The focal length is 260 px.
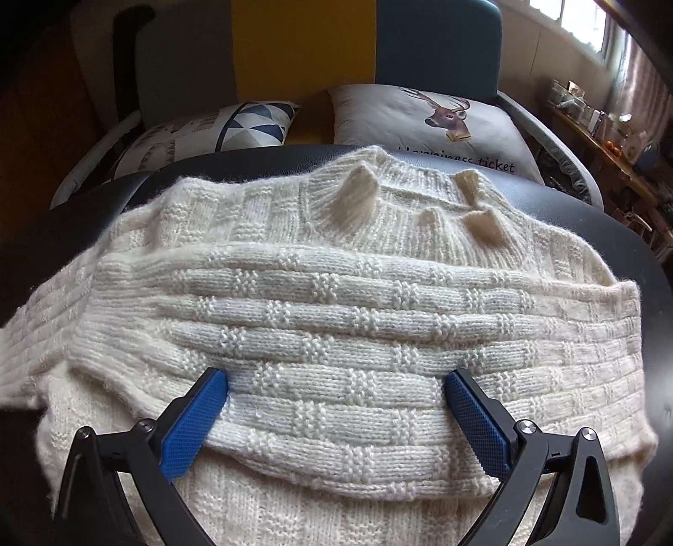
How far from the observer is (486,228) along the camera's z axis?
14.4 cm

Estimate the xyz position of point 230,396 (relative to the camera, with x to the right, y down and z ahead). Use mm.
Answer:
(-47, 48, 102)

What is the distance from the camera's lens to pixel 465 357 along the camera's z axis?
10.7 centimetres

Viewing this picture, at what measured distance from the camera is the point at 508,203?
0.521 feet

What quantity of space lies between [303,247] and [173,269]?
3.00 inches

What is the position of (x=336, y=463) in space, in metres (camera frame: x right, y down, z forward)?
(0.001, 0.068, 0.085)

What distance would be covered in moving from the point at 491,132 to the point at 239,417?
25.74 inches

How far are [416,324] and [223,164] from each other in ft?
0.766

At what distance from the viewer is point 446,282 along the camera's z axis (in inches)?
4.74

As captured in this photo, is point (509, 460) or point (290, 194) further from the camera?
point (290, 194)

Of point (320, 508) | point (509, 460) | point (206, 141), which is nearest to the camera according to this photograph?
point (509, 460)

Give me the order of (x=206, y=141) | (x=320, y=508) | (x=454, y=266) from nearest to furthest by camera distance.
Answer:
(x=320, y=508) → (x=454, y=266) → (x=206, y=141)

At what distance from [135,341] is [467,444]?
0.172m

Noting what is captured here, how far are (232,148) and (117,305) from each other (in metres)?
0.406

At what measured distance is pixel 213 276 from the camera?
12.1 cm

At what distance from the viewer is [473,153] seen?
16.61 inches

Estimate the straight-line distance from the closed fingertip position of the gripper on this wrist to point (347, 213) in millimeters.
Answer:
84

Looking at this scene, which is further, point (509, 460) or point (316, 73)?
point (316, 73)

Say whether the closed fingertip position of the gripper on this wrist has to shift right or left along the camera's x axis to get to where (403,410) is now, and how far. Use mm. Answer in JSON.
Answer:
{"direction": "right", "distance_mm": 28}

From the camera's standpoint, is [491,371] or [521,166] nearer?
[491,371]

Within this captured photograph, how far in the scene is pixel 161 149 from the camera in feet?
1.343

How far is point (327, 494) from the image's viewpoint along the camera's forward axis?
8.5 centimetres

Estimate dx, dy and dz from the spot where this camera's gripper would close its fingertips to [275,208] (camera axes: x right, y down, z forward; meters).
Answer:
(-0.039, -0.090, 0.028)

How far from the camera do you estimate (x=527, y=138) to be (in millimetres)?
430

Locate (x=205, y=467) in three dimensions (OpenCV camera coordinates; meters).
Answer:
(-0.060, 0.082, 0.087)

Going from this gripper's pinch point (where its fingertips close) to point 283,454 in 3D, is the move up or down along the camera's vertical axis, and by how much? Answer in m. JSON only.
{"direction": "down", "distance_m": 0.029}

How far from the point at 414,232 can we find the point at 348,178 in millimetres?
51
